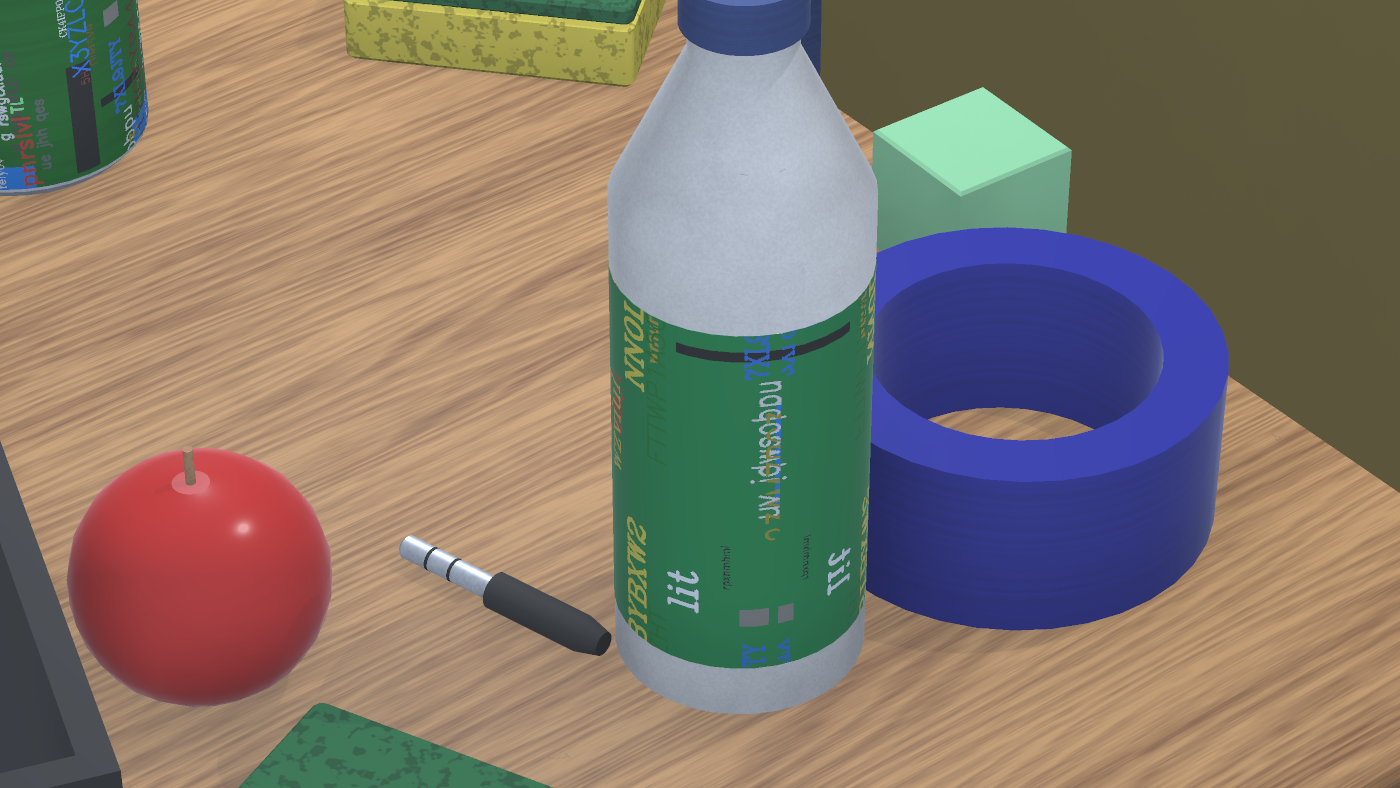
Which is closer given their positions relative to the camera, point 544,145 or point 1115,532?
point 1115,532

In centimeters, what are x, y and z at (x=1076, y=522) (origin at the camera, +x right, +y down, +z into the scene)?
(9.3, 3.2, 98.7)

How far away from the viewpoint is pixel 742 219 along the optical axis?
89.7cm

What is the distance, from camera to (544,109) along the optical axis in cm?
119.7

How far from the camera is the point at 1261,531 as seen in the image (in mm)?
1038

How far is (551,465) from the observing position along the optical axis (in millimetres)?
1060

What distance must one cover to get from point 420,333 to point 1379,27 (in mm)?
360

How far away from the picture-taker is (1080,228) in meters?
1.46

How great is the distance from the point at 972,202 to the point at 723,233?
21.1 cm

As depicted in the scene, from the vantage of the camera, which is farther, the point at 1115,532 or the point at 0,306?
the point at 0,306

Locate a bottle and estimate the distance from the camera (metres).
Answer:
[741,370], 0.917 metres

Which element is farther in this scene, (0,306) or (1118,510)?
(0,306)

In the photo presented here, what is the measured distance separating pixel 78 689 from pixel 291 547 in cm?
22.6

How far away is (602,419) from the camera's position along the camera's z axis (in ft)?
3.53

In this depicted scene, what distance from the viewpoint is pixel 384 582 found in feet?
3.35

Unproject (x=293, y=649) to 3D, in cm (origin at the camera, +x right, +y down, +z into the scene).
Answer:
(-9.8, 6.2, 96.5)

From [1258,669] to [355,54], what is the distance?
1.223ft

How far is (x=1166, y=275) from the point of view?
1046mm
